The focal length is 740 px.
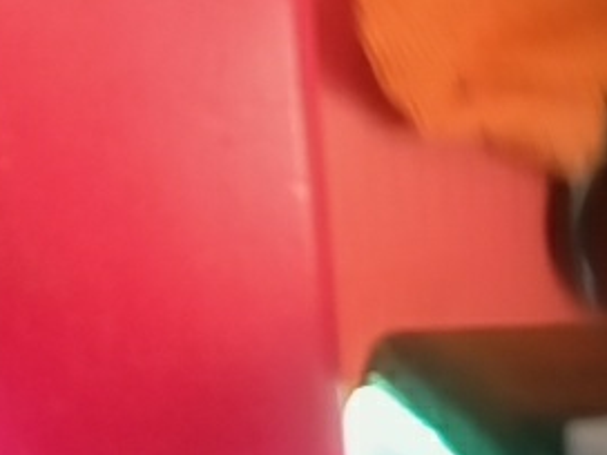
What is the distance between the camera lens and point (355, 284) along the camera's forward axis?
22.8 centimetres

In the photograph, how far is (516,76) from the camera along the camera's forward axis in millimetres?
214

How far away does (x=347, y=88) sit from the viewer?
21.0cm

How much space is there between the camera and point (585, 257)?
24.1 cm

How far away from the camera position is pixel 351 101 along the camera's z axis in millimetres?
212

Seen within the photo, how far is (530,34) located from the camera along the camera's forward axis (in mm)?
215

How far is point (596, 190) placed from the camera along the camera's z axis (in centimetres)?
23.2

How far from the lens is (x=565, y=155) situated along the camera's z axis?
226 millimetres
